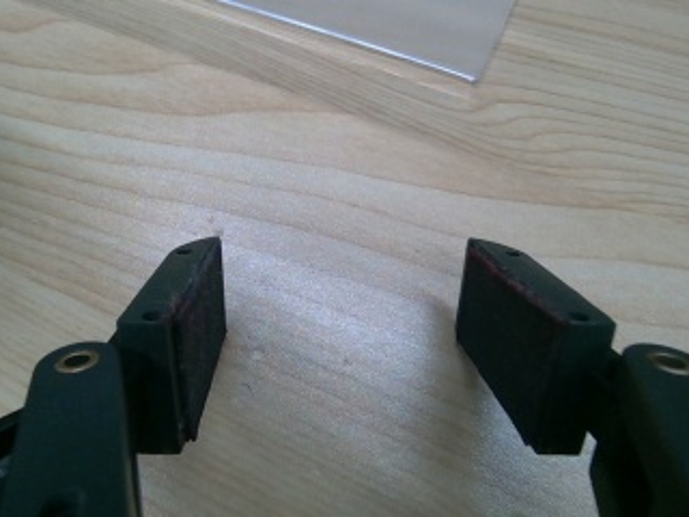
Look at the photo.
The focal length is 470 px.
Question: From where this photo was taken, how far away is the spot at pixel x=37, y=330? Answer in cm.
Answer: 10.1 centimeters.

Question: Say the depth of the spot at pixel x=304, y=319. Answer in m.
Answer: 0.108 meters.

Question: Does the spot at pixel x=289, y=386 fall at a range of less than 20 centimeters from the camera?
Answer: Yes.

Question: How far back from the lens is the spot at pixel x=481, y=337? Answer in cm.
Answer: 8.7 centimeters.

